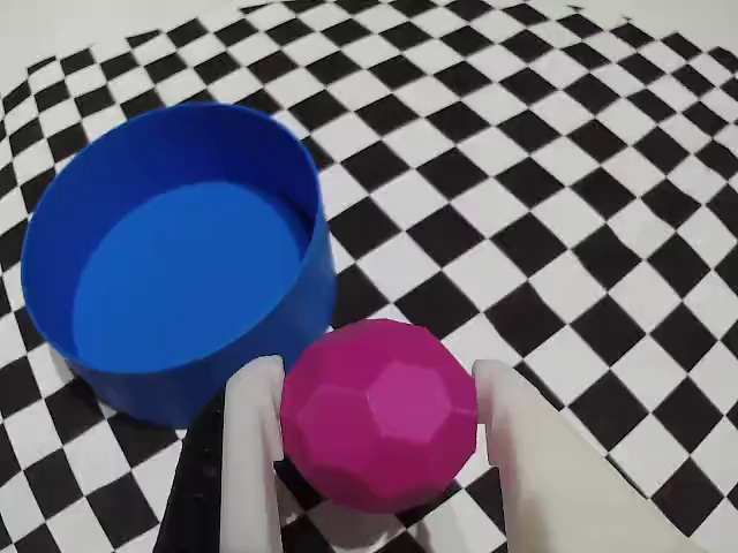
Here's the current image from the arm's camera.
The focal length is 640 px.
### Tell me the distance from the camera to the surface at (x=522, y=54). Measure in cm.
Somewhere near 26.9 centimetres.

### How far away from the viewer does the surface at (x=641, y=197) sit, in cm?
It's about 22.5 centimetres away.

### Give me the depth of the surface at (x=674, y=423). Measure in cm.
Around 17.8 centimetres.

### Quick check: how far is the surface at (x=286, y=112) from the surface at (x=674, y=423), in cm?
Around 18.8 centimetres, point to point.

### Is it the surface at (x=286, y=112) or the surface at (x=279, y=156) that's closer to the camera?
the surface at (x=279, y=156)

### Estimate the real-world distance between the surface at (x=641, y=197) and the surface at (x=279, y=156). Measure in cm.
Somewhere around 13.3 centimetres.

